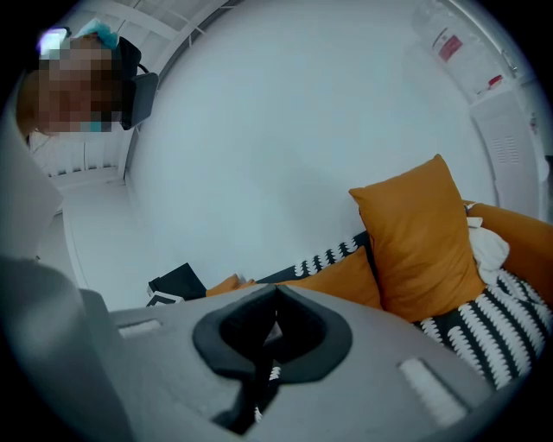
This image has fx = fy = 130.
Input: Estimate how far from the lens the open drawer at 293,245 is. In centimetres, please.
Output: This photo doesn't show any open drawer.
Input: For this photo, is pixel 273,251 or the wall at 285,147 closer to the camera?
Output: the wall at 285,147
